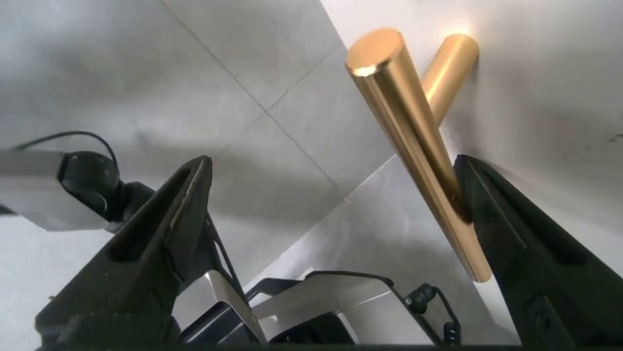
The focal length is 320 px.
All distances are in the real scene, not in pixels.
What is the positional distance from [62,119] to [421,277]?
79.4 cm

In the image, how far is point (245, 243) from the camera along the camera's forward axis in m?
0.93

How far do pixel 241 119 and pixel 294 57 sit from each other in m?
0.17

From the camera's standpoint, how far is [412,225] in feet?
2.63

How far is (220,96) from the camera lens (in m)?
0.64

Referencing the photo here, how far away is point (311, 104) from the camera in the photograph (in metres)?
0.72

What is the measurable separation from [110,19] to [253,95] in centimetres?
26.8

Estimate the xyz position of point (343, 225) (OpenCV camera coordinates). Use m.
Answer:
(0.097, 0.149, 0.940)

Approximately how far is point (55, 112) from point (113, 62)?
0.13m

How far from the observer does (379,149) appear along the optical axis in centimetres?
88.5

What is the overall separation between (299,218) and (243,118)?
0.38 m

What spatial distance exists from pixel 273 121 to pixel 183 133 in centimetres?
19.1

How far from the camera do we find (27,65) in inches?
19.42

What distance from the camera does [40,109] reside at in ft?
1.75

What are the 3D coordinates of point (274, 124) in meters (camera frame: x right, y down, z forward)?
(-0.082, -0.115, 0.720)

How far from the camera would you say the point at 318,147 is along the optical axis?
80.5 cm

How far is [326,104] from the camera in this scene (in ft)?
2.42

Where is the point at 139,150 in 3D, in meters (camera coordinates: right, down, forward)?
(-0.345, -0.050, 0.642)

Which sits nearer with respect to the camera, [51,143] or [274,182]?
[51,143]

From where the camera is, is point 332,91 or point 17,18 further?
point 332,91
